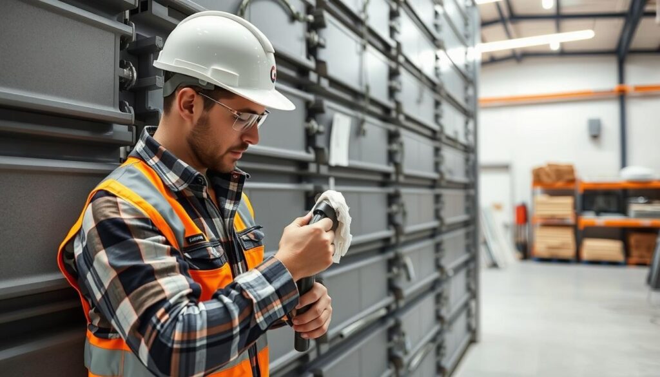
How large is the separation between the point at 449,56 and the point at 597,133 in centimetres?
738

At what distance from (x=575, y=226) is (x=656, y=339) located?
570 centimetres

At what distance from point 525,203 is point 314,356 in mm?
9368

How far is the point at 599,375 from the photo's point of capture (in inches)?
139

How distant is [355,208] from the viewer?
2086 mm

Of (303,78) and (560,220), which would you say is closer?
(303,78)

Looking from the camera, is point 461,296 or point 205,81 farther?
point 461,296

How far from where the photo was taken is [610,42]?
9.29 m

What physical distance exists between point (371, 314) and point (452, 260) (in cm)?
178

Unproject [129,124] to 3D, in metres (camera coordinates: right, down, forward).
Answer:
(-0.43, -0.14, 1.01)

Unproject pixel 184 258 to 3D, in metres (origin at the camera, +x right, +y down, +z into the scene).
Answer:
(-0.26, 0.13, 0.84)

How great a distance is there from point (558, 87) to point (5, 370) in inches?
434

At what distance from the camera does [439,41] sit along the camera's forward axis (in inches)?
134

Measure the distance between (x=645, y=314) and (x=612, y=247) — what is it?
3.87 metres

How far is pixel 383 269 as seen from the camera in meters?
2.44

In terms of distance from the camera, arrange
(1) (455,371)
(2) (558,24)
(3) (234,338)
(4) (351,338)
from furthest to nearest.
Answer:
(2) (558,24), (1) (455,371), (4) (351,338), (3) (234,338)

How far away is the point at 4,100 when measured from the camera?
2.51 ft

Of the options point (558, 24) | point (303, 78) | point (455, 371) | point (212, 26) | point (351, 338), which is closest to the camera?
point (212, 26)

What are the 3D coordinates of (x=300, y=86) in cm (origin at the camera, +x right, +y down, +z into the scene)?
(-11, -38, 175)

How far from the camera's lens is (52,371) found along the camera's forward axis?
0.88m

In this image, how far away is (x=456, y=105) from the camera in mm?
4098

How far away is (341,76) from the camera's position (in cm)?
196

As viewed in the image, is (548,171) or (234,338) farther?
(548,171)
